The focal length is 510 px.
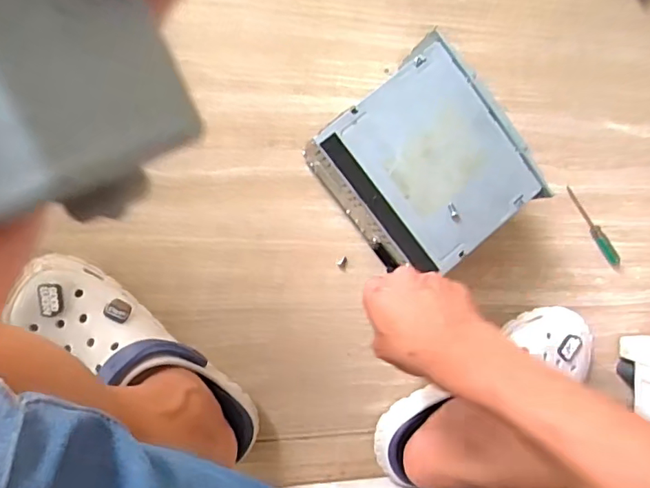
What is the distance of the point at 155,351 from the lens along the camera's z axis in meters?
0.449

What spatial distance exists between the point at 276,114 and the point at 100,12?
0.485 m

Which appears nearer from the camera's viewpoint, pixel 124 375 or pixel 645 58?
pixel 124 375

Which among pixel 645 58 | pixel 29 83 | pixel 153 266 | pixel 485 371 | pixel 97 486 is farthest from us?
pixel 645 58

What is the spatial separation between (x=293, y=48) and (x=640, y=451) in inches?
18.42

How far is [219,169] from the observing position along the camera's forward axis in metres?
0.531

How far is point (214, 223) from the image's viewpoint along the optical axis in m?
0.533

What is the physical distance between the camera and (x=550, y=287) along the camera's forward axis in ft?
1.944

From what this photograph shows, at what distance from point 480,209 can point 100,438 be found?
36.6 centimetres

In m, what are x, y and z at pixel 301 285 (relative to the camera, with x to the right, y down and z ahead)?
(-0.026, 0.045, 0.561)

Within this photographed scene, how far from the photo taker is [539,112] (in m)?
0.591

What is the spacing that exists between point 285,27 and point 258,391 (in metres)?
0.394

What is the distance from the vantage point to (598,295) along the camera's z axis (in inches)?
23.39

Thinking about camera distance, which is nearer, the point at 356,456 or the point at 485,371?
the point at 485,371

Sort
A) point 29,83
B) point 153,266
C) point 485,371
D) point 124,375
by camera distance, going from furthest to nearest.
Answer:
point 153,266 > point 124,375 > point 485,371 > point 29,83

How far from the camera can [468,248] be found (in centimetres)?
47.5

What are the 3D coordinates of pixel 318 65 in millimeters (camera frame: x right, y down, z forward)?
(-7, -192, 549)

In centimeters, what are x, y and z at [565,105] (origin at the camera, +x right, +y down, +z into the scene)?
(28.0, -16.1, 59.3)

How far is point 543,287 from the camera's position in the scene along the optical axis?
591 mm

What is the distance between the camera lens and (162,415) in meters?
0.387

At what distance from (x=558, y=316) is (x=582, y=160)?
186 millimetres

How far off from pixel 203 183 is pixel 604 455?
1.359 ft

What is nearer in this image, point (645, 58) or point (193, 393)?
point (193, 393)
